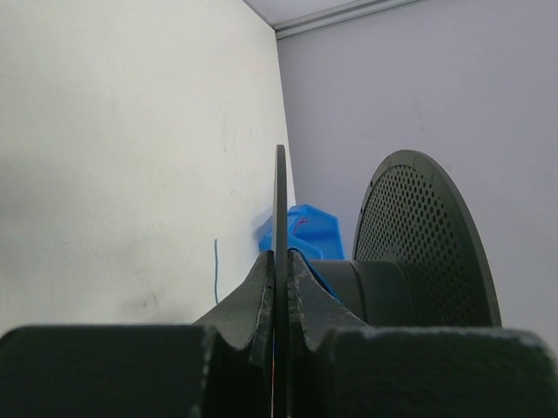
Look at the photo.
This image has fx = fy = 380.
Q: distance from camera to the spot at pixel column 16, row 104?
A: About 29.7 cm.
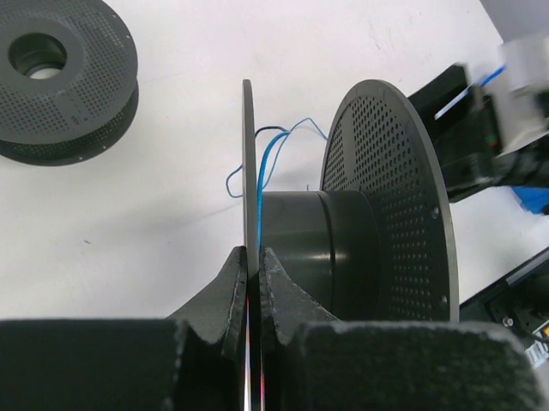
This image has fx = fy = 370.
Q: distance from camera to the spot at pixel column 390, row 273?
A: About 16.6 cm.
